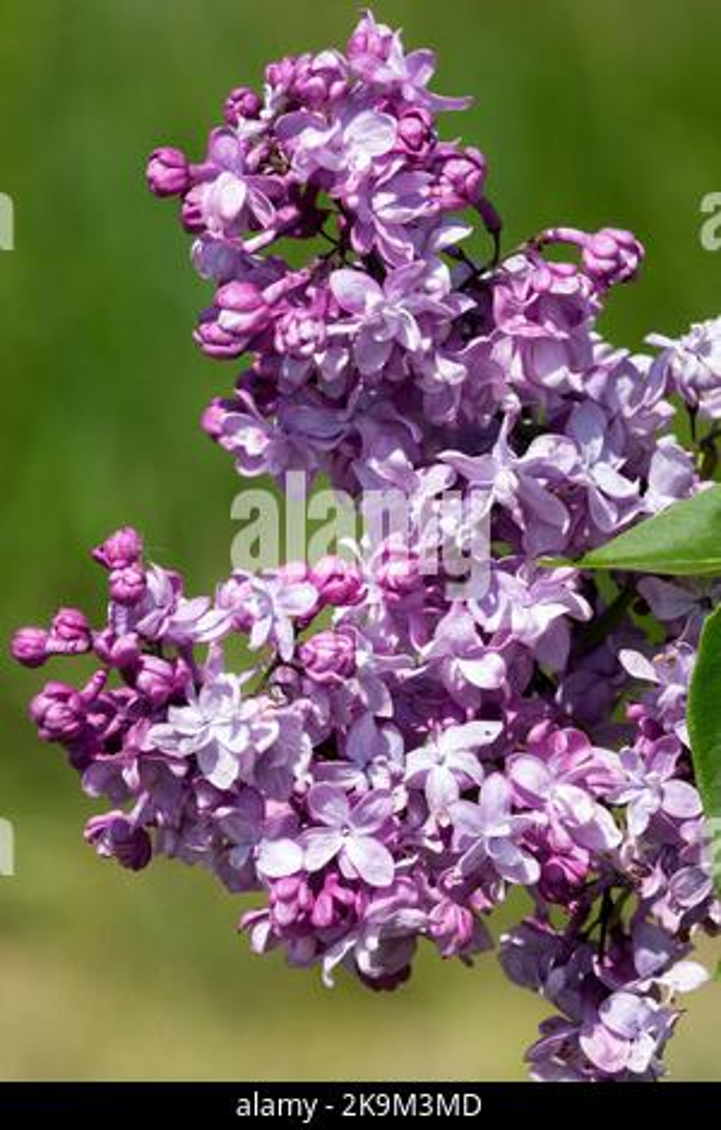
### How much jaw opening does the individual lilac floret @ (349, 835) require? (Unit: m) No need to be exact.
0.02

### Depth estimate for the individual lilac floret @ (349, 835), please. (Unit: m) No need to be exact.
0.64

